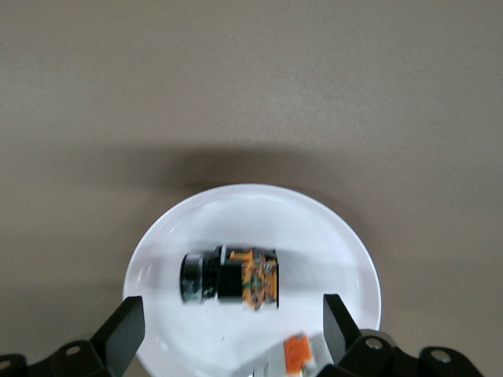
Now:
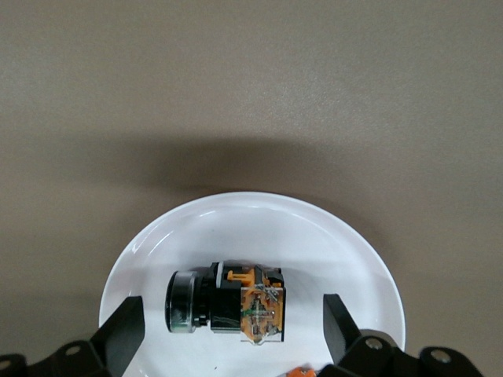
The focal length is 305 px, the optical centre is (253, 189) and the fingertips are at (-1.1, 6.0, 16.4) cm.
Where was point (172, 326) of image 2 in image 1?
[185, 299]
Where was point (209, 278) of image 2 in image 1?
[215, 257]
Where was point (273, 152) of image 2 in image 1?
[265, 153]
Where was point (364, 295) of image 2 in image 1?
[348, 273]
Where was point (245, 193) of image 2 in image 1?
[243, 186]
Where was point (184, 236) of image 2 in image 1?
[192, 224]
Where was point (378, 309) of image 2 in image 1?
[360, 285]
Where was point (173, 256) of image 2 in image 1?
[183, 242]
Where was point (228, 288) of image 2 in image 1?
[231, 265]
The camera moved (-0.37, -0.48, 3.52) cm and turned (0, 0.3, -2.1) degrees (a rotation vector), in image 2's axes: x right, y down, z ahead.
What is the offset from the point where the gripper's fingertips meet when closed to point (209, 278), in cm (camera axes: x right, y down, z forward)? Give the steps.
Match in image 1: (215, 257)
Lens distortion: small
With the camera's turn undone = (215, 257) rotated by (0, -0.3, 2.1) degrees = (211, 256)
Disparity in y = 256 − 278 = -22 px
Pixels from centre = 256 − 189 = 67 px
Depth = (focal length × move down − pixels from centre × move ahead) / disparity = (305 × (-0.48) − 67 × 3.52) / (-22) = (-146.4 − 235.84) / (-22) = -382.24 / (-22) = 17.4 cm
Right of the camera = (x − centre x) × depth / focal length = (209 − 253) × 17.4 / 305 = -2.5 cm
Down from the camera = (y − centre y) × depth / focal length = (278 − 189) × 17.4 / 305 = 5.1 cm
Offset = (right, down, depth) − fingertips = (-2.5, 5.1, 17.4) − (-1.1, 6.0, 16.4) = (-1.4, -0.9, 1.0) cm
Between the fingers? maybe
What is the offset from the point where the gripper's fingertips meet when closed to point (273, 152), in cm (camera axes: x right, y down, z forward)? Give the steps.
Match in image 1: (265, 153)
Lens distortion: small
With the camera's turn undone = (265, 153) rotated by (0, -0.3, 2.1) degrees = (265, 153)
Disparity in x = 265 − 273 = -8 px, too small to triangulate
Estimated depth ≈ 18.3 cm
Right of the camera = (x − centre x) × depth / focal length = (273 − 253) × 18.3 / 305 = 1.2 cm
Down from the camera = (y − centre y) × depth / focal length = (152 − 189) × 18.3 / 305 = -2.2 cm
Offset = (right, down, depth) − fingertips = (1.2, -2.2, 18.3) − (-1.1, 6.0, 16.4) = (2.3, -8.2, 1.9) cm
Between the fingers? no
